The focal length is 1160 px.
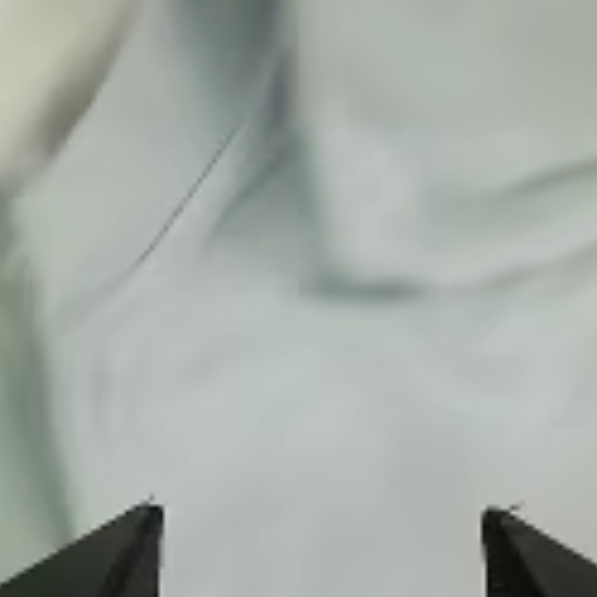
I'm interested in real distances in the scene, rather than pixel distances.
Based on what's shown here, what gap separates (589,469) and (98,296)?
0.466 ft

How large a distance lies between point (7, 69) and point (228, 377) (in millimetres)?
79

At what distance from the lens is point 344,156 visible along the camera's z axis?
0.757ft

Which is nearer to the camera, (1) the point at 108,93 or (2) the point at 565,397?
(1) the point at 108,93

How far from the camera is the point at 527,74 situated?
0.777 feet

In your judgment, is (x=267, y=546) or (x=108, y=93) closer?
(x=108, y=93)

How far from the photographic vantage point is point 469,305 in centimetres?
25.9

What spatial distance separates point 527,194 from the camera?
251 millimetres

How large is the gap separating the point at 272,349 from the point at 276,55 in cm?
6.3

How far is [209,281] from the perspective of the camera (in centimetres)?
23.3

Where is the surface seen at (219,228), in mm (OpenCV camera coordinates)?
(-15, -14, 228)

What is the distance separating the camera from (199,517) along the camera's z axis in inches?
10.24

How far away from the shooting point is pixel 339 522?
27.6cm

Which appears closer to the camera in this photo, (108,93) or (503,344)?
(108,93)

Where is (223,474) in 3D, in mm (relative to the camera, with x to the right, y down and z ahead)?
(-17, 39, 257)

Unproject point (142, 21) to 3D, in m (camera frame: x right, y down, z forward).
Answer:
(-0.027, -0.048, 0.204)

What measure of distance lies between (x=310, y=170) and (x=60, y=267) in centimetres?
5.2

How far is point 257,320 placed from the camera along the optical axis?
9.49 inches

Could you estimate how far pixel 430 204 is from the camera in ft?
0.799

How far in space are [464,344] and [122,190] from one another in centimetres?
9.0

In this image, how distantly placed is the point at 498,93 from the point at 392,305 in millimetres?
50
